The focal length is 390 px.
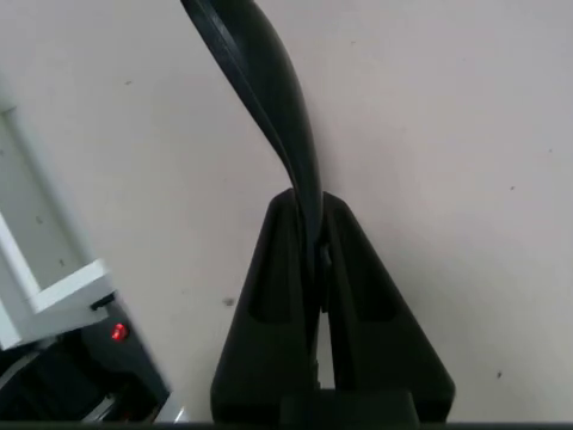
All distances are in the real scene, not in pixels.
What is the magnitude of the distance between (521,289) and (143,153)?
0.455ft

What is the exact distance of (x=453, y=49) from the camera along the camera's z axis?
149mm

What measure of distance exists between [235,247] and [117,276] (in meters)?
0.04

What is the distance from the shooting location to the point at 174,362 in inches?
4.96

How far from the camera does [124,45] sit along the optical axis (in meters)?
0.14

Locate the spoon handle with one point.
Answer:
[302, 179]

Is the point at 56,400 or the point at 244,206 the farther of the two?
the point at 56,400

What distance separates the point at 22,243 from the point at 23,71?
32.7 centimetres

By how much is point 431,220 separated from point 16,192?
480 mm

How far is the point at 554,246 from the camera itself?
13.8 centimetres

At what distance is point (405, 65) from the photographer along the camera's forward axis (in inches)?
5.73

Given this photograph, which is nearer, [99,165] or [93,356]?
[99,165]

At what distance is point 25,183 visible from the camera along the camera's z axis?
19.05 inches

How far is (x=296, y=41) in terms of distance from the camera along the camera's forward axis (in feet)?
0.47

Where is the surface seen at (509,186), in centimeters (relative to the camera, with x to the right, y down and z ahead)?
(8.0, -1.0, 14.0)

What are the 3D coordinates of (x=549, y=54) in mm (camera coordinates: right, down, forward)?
(102, -62, 151)

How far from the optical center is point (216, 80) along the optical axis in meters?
0.14
